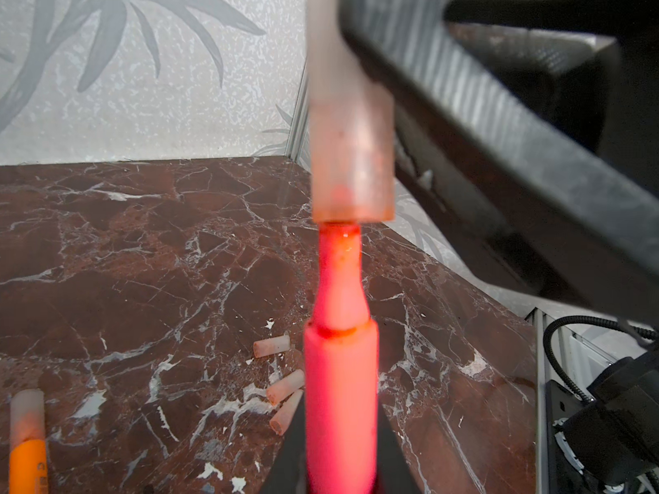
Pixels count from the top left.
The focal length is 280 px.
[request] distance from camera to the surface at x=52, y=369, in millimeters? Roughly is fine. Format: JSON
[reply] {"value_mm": 229}
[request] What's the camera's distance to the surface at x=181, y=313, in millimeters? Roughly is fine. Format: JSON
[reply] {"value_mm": 303}
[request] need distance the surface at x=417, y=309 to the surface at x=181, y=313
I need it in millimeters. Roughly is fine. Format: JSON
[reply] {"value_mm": 329}
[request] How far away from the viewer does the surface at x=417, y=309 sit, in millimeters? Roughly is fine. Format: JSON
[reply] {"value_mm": 440}
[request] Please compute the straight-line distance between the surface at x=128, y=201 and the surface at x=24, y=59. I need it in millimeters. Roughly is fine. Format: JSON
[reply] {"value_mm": 205}
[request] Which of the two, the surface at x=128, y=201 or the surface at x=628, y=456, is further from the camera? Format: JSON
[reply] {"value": "surface at x=128, y=201"}
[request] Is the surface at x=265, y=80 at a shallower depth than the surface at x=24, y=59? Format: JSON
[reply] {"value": false}
